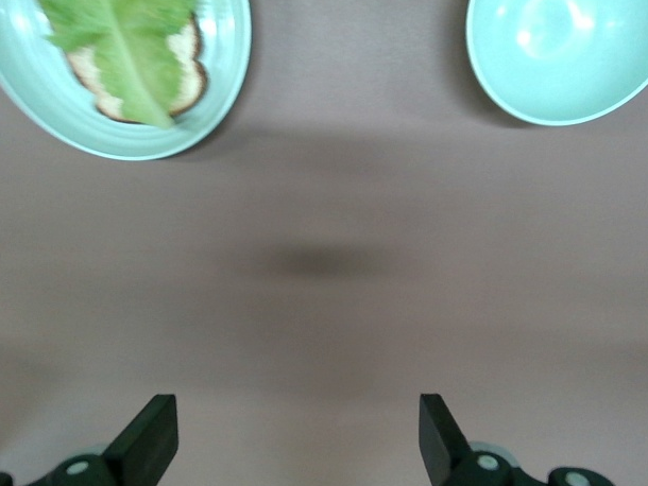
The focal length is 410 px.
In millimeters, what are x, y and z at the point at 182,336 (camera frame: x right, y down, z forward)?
(-144, 95, 416)

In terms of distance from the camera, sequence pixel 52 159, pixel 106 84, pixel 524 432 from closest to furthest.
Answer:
pixel 106 84 < pixel 52 159 < pixel 524 432

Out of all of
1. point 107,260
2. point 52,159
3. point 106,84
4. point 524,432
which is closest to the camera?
point 106,84

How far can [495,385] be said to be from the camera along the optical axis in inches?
16.75

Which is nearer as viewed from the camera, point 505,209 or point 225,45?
point 225,45

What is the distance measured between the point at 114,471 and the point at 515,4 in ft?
1.15

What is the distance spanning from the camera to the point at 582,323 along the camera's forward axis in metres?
0.40

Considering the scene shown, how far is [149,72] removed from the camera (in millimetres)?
290

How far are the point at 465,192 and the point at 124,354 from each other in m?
0.37

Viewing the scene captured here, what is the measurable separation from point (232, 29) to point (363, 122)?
0.399 ft

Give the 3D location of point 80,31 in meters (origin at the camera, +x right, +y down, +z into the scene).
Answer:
(-0.173, -0.151, 0.292)

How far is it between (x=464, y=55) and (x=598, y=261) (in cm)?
22.3

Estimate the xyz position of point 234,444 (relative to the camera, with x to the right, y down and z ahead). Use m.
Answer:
(-0.103, 0.231, 0.467)

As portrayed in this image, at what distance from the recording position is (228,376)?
0.43 metres

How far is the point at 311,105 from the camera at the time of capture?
1.092 ft

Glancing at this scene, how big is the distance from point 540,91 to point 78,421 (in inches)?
22.20

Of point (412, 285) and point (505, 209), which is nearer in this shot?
point (505, 209)

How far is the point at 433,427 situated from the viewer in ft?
0.41

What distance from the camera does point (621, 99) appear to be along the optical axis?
27.2cm

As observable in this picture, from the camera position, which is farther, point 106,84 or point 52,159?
point 52,159

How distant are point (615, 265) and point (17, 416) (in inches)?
25.46

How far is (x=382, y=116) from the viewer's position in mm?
334

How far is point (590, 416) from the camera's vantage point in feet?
1.43
